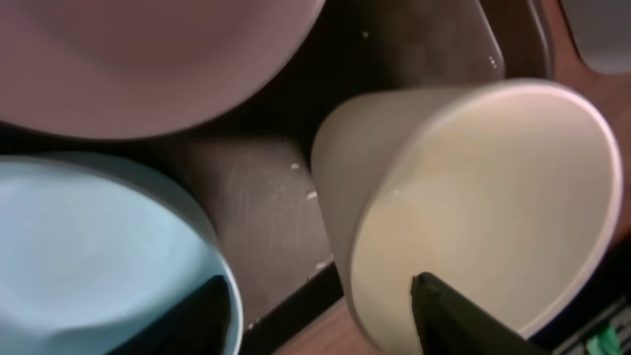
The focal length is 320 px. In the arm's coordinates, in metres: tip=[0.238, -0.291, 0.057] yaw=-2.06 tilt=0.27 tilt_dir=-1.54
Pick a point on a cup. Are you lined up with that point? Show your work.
Cup: pixel (483, 187)
Spot straight below the gripper: (285, 209)
Offset right in the picture: about 0.063 m
Offset up in the picture: about 0.024 m
Picture right, in the arm's axes = (cos(yaw), sin(yaw)) = (cos(-2.06), sin(-2.06)) = (-0.470, -0.883)
Picture up, in the arm's axes = (-sin(yaw), cos(yaw)) = (0.883, -0.470)
Move = offset right * picture right + offset up * picture up = 0.063 * (-0.470, -0.883) + 0.024 * (0.883, -0.470) = (-0.008, -0.067) m
Target = tip + move = (0.238, -0.291) + (-0.008, -0.067) = (0.230, -0.358) m
Distance to move = sqrt((-0.008)^2 + (-0.067)^2) = 0.067 m
Lined up (within 0.02 m)? 0.067 >= 0.02, so no
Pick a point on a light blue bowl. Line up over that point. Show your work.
Light blue bowl: pixel (90, 248)
Spot straight below the gripper: (285, 209)
Offset right in the picture: about -0.083 m
Offset up in the picture: about -0.009 m
Picture right, in the arm's axes = (cos(yaw), sin(yaw)) = (cos(-2.06), sin(-2.06)) = (-0.470, -0.883)
Picture up, in the arm's axes = (-sin(yaw), cos(yaw)) = (0.883, -0.470)
Move = offset right * picture right + offset up * picture up = -0.083 * (-0.470, -0.883) + (-0.009) * (0.883, -0.470) = (0.031, 0.078) m
Target = tip + move = (0.238, -0.291) + (0.031, 0.078) = (0.269, -0.213) m
Distance to move = sqrt(0.031^2 + 0.078^2) = 0.084 m
Already lined up (within 0.02 m)? 0.084 >= 0.02, so no
